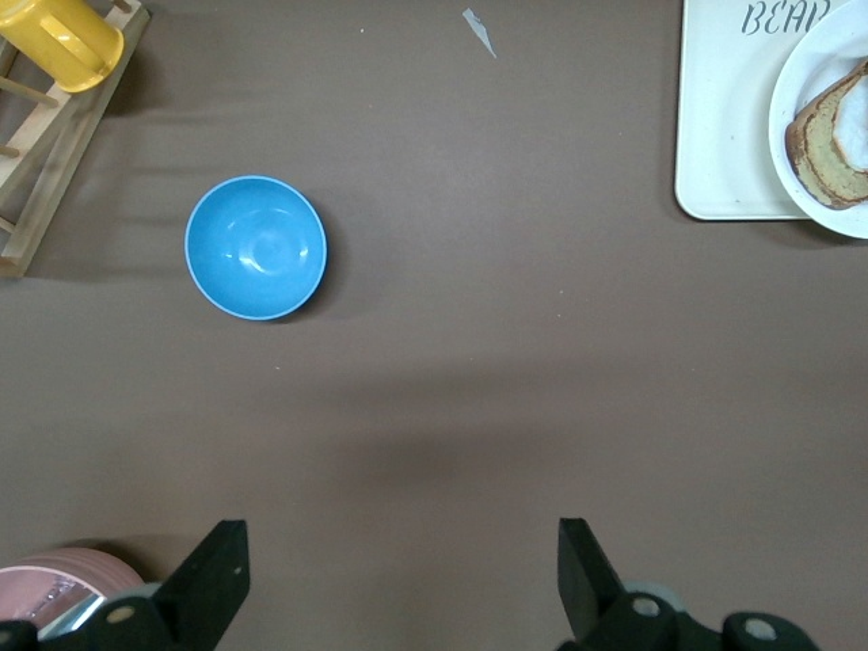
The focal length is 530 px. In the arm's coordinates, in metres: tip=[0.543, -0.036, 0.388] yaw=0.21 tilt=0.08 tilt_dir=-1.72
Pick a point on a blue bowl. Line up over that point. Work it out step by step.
Blue bowl: at (254, 243)
Spot straight below the gripper: (439, 330)
Offset right in the image ≈ -0.187 m
Offset up in the image ≈ 0.094 m
Image right, in the arm's axes = (cos(yaw), sin(yaw)) = (cos(0.21), sin(0.21)) = (0.978, 0.208)
Image up, in the arm's axes = (-sin(yaw), cos(yaw)) = (-0.208, 0.978)
Move = offset right × image right + offset up × image up = -0.187 × (0.978, 0.208) + 0.094 × (-0.208, 0.978) = (-0.202, 0.053) m
Goal = tip + move = (0.543, -0.036) + (-0.202, 0.053) = (0.341, 0.017) m
Distance to move = √((-0.202)² + 0.053²) = 0.209 m
Lined up before the move (within 0.02 m)? 0.209 ≥ 0.02, so no
